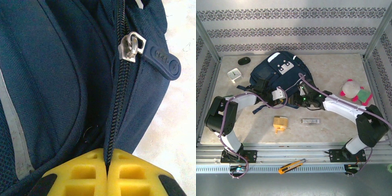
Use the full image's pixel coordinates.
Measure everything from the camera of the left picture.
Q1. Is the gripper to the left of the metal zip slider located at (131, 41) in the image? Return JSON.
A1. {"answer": true}

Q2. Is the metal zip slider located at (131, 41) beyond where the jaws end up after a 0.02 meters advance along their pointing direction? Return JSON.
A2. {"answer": false}

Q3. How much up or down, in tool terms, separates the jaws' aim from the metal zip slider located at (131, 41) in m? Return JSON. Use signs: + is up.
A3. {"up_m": 0.064}

